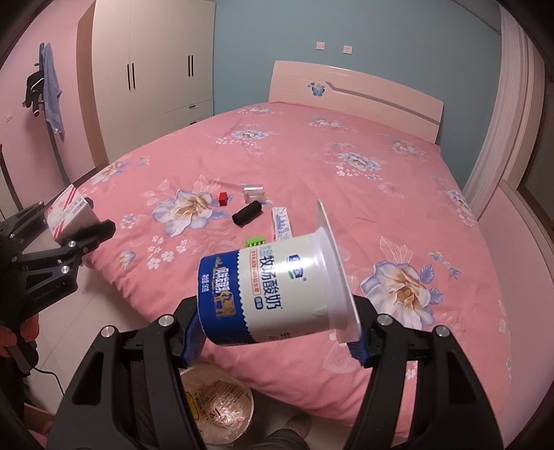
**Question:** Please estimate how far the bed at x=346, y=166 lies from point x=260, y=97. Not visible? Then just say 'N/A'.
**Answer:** ~182.0 centimeters

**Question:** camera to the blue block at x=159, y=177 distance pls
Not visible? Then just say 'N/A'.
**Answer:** N/A

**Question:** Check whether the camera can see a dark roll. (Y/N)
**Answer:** Y

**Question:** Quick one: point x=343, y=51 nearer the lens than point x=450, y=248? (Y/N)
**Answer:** N

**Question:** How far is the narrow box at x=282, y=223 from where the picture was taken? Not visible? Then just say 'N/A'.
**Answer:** ~50.2 centimeters

